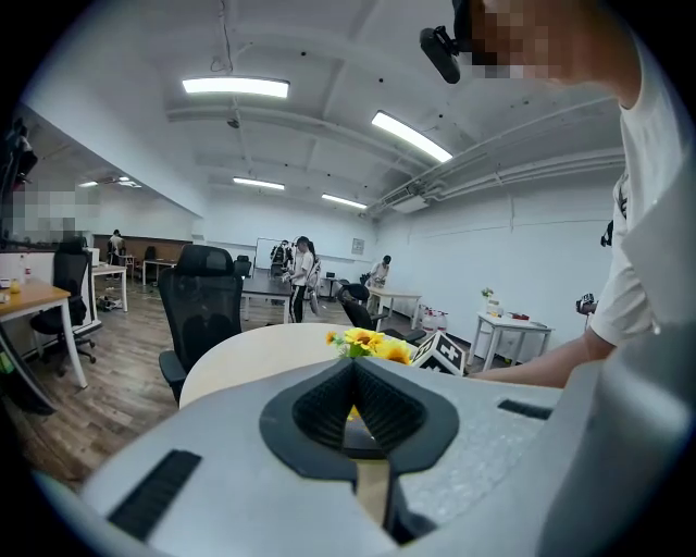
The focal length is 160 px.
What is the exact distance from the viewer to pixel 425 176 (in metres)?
3.130

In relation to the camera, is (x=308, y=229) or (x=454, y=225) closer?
(x=454, y=225)

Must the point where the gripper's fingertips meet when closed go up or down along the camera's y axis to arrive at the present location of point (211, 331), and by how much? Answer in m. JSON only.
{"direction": "down", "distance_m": 0.276}

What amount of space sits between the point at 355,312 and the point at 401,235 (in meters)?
4.137

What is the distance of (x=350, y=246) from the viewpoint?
5842mm

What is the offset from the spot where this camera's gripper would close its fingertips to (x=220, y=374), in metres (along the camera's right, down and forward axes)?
(-0.416, 0.257, 0.279)

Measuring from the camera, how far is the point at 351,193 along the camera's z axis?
4741mm

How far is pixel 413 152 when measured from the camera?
272.5 cm

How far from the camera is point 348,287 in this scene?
1.279 m

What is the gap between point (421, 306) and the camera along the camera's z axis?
11.998ft

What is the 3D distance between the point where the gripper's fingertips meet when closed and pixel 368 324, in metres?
1.111

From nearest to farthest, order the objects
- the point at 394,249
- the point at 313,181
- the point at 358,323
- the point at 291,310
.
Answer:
the point at 358,323 → the point at 291,310 → the point at 313,181 → the point at 394,249

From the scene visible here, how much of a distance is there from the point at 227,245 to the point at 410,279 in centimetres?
553.2

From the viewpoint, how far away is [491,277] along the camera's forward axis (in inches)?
93.69

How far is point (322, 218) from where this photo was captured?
5366 millimetres

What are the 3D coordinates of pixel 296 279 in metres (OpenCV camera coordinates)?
(-0.834, 0.048, 2.457)

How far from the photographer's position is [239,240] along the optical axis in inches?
176.56

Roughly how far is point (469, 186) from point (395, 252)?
2.934m

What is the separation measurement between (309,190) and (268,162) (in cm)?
161.5

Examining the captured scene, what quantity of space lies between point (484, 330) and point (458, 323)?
753 millimetres

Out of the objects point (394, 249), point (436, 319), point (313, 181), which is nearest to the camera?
point (436, 319)

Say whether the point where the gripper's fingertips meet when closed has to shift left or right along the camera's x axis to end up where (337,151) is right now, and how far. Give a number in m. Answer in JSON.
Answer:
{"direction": "left", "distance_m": 0.286}

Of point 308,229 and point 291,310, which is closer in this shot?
point 291,310

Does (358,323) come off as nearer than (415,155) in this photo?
Yes

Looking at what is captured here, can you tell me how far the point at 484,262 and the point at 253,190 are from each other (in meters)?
6.260

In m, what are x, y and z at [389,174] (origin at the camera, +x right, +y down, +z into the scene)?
(0.970, -2.506, 3.631)

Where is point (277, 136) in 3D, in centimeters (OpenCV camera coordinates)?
(-146.8, -282.2, 257.0)
